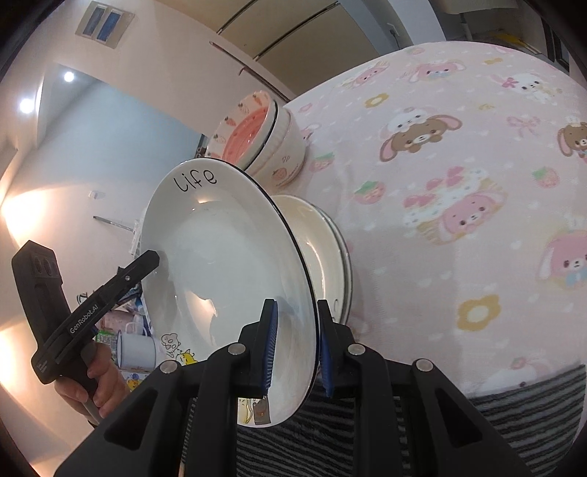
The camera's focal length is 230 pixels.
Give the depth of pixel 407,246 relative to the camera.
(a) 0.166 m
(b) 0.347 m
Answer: a
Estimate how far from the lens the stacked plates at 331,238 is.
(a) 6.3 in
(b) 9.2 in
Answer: a
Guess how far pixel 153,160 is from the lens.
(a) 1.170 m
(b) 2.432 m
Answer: b
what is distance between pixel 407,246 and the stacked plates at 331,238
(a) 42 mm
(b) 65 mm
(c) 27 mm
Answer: b
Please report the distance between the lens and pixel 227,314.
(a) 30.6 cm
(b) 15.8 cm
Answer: b
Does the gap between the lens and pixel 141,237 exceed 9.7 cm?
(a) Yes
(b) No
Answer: a
